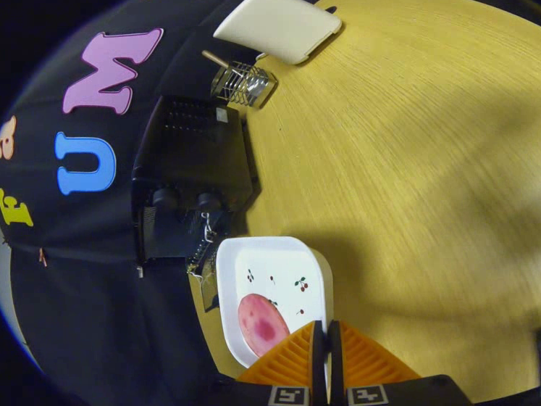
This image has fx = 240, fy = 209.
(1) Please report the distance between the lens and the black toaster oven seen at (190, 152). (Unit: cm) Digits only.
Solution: 33.5
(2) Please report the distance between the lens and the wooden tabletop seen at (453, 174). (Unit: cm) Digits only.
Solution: 12.4
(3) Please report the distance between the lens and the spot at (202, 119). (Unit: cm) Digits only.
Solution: 40.0
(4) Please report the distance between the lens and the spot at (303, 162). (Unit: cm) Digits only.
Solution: 28.0
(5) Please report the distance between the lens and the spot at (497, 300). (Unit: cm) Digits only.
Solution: 8.4
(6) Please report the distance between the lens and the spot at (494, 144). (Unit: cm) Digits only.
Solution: 9.6
